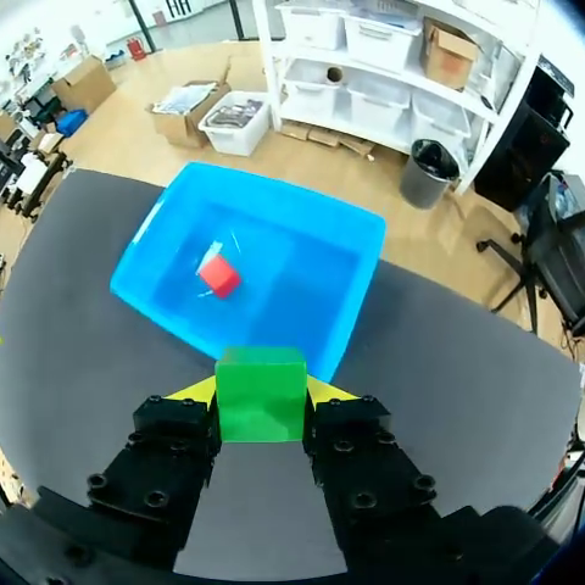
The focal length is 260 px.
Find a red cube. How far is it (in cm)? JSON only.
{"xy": [216, 273], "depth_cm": 25.3}
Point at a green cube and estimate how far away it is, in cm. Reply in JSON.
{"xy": [261, 380], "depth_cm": 9.3}
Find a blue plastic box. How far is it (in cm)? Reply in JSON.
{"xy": [302, 249], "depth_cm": 28.2}
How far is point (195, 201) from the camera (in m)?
0.299
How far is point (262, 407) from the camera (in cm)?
9.3
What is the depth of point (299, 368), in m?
0.095
